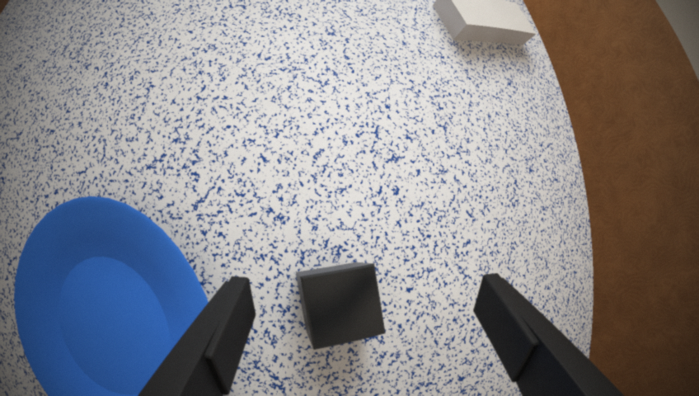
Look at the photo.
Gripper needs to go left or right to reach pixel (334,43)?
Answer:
left
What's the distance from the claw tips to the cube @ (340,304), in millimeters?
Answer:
60mm
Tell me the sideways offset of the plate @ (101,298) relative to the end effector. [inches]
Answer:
7.2in to the left
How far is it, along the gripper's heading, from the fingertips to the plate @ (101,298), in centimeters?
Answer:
4.0cm
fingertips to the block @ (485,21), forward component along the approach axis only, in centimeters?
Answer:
21.8cm
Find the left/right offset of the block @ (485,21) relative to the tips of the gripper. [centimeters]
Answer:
14.7cm to the right
